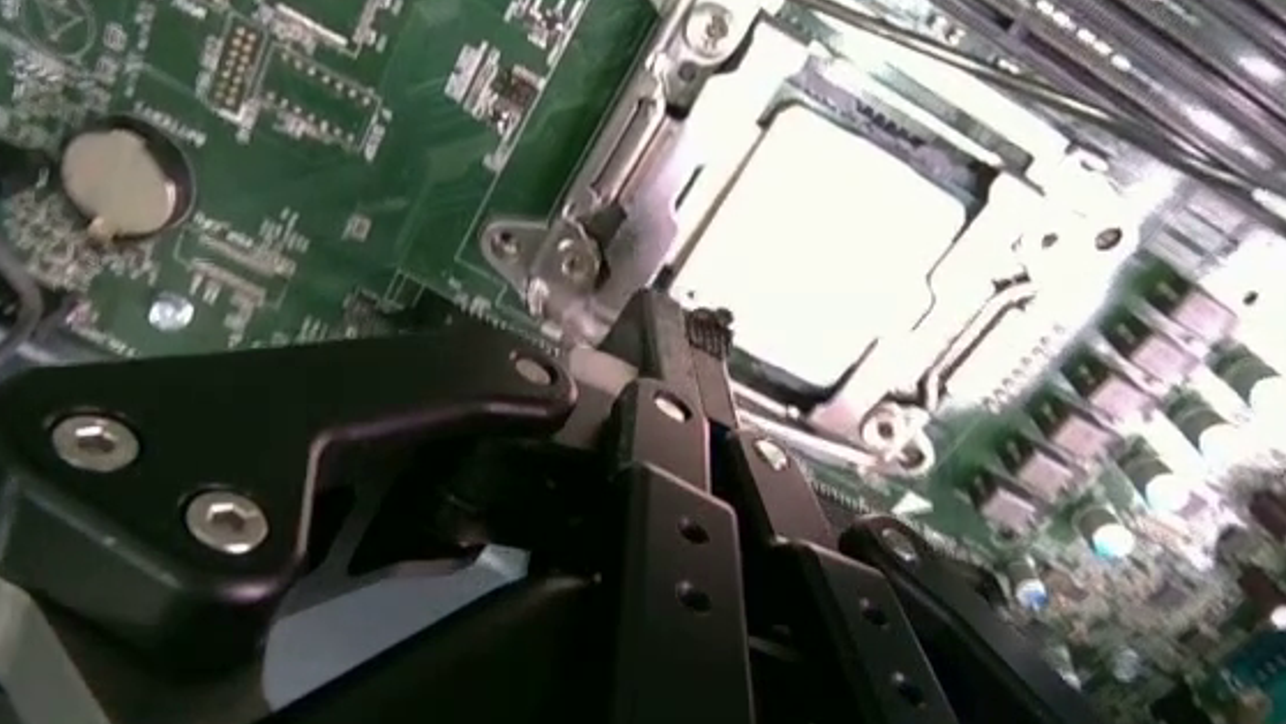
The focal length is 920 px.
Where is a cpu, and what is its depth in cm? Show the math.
Pixel: (819, 240)
Edge pixels: (755, 359), (886, 152)
Span in the image = √((886 − 755)² + (359 − 152)²) = 245 px
Actual span ≈ 4.3 cm
Depth = focal length × actual span / span in the image = 920 × 4.3 / 245 = 16.1 cm
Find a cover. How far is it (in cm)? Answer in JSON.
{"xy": [973, 349], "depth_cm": 17.2}
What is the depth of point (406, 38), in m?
0.15
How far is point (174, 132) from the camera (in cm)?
16.3
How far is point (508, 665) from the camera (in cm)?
7.7
